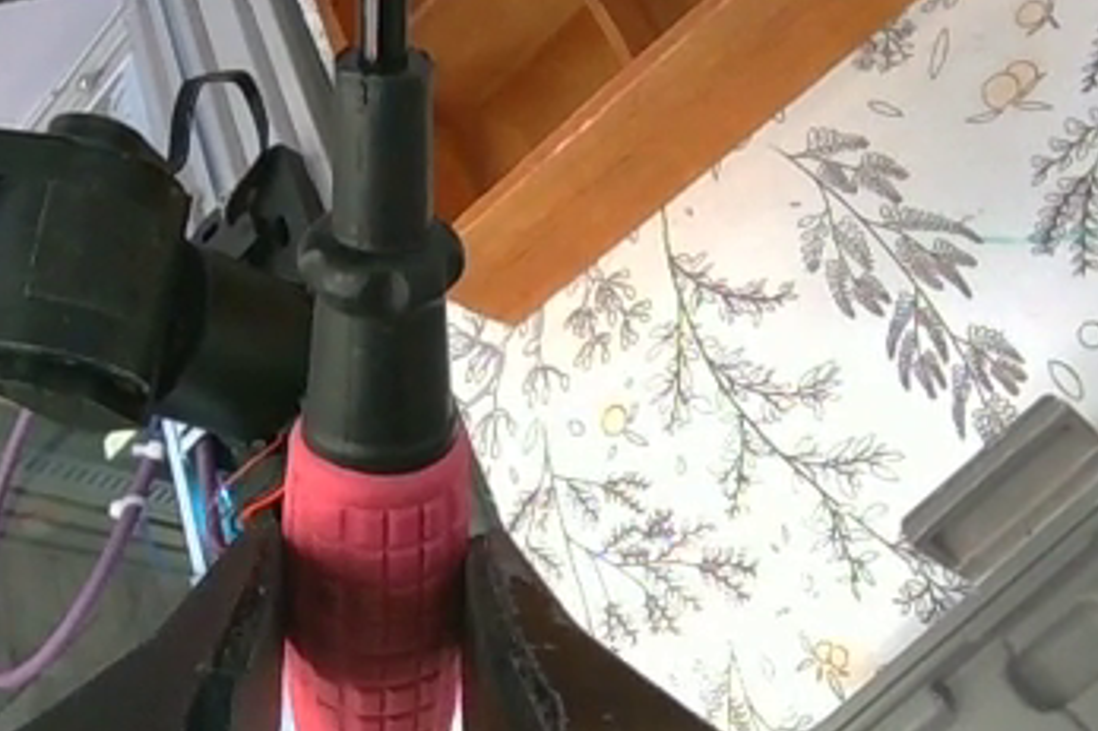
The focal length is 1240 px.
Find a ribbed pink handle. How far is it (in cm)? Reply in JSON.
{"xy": [371, 606], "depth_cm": 12.0}
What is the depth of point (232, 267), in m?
0.428
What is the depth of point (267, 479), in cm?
45.2
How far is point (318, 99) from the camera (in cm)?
51.2
